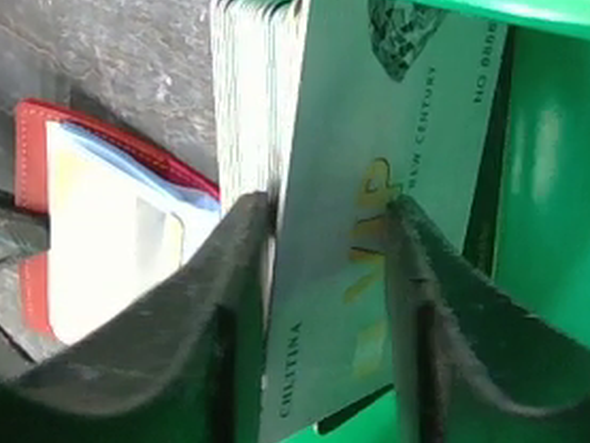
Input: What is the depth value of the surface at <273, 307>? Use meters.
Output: Somewhere near 0.135 meters.
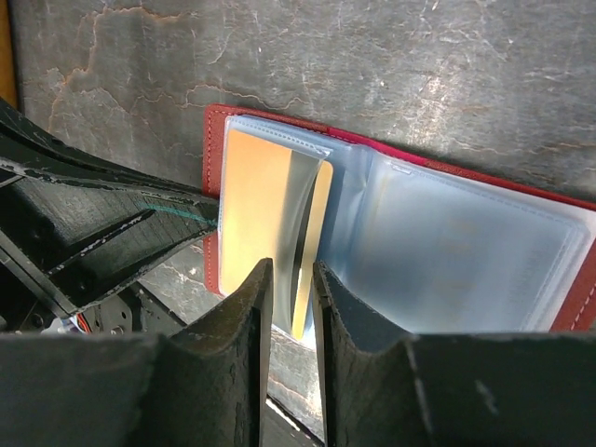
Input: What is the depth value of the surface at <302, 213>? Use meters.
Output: Somewhere near 0.147 meters.
